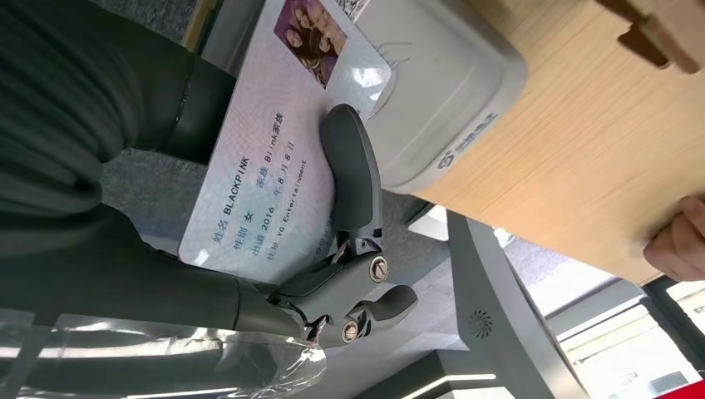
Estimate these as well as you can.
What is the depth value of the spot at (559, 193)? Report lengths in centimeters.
27.7 centimeters
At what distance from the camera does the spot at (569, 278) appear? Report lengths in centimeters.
264.4 centimeters
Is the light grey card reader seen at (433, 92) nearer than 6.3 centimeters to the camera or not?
no
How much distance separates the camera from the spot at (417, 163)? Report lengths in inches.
6.9 inches
